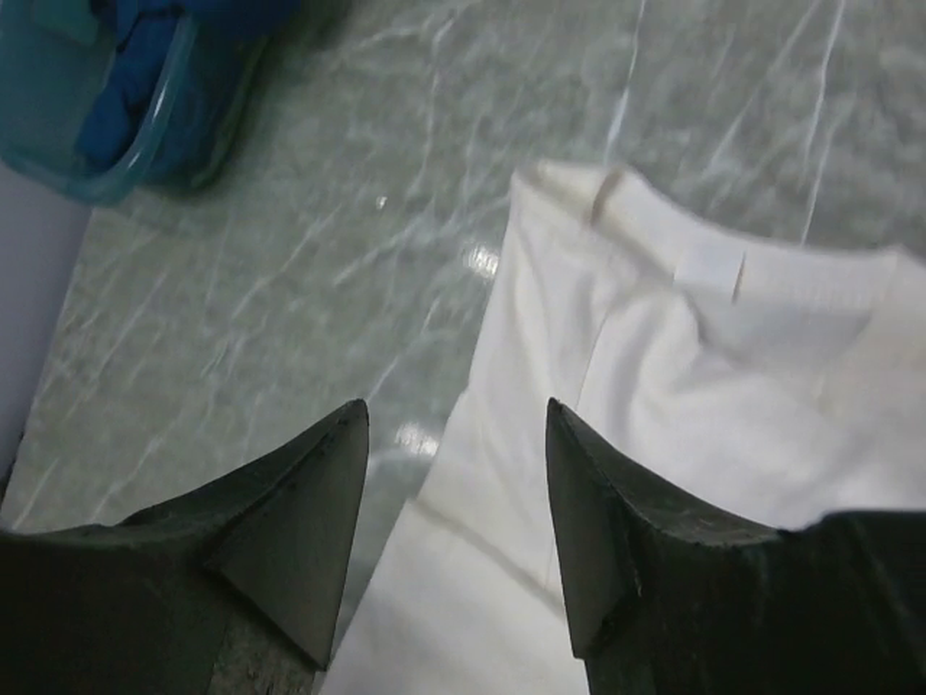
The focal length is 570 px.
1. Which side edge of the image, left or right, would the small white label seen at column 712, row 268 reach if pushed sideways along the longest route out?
Left.
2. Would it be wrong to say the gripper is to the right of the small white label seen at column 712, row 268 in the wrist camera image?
Yes.
